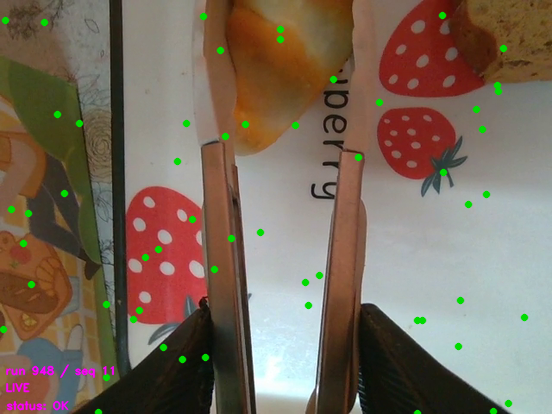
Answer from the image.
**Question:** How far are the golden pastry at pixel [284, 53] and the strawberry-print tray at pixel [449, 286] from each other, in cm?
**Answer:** The straight-line distance between the golden pastry at pixel [284, 53] and the strawberry-print tray at pixel [449, 286] is 12.6 centimetres.

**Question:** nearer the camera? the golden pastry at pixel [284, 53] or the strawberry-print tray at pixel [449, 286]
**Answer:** Of the strawberry-print tray at pixel [449, 286] and the golden pastry at pixel [284, 53], the one nearer the lens is the golden pastry.

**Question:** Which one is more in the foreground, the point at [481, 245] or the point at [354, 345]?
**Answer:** Between the point at [354, 345] and the point at [481, 245], the nearer to the camera turns out to be the point at [354, 345].

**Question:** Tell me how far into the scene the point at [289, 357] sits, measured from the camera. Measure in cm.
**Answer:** Relative to the camera, the point at [289, 357] sits at a depth of 17.0 centimetres.

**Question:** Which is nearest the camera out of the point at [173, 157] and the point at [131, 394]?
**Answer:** Comparing how far the point at [173, 157] and the point at [131, 394] are from the camera, the nearer is the point at [131, 394].

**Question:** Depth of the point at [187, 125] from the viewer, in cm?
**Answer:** The camera depth at the point at [187, 125] is 16.4 centimetres.

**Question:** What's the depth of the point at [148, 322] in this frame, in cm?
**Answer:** In camera coordinates, the point at [148, 322] has a depth of 17.3 centimetres.

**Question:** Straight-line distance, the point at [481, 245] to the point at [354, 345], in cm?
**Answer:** The estimated distance from the point at [354, 345] to the point at [481, 245] is 10.2 centimetres.

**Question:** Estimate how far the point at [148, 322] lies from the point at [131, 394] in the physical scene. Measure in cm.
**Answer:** A string stretched from the point at [131, 394] to the point at [148, 322] would measure 13.1 centimetres.

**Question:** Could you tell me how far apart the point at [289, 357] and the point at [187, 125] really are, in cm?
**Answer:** Taking depth into account, the point at [289, 357] and the point at [187, 125] are 12.7 centimetres apart.

